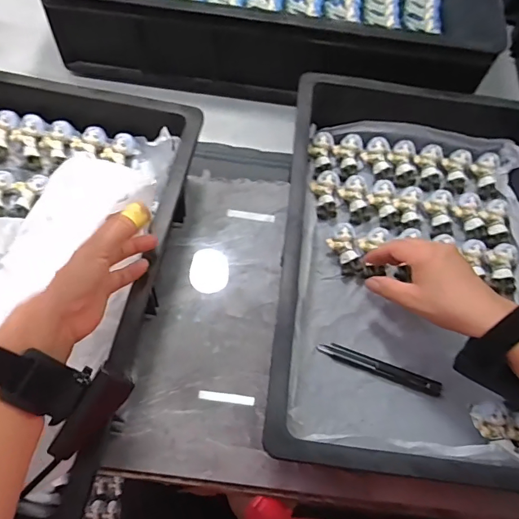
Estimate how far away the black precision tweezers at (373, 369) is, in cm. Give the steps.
Edges: (317, 345), (441, 392)
True span across the view ≈ 14.3 cm
Span in pixels = √((441 − 317)² + (392 − 345)²) = 133 px
Focal length ≈ 420 px
Depth = focal length × true span ÷ span in pixels = 420 × 14.3 ÷ 133 = 45.2 cm
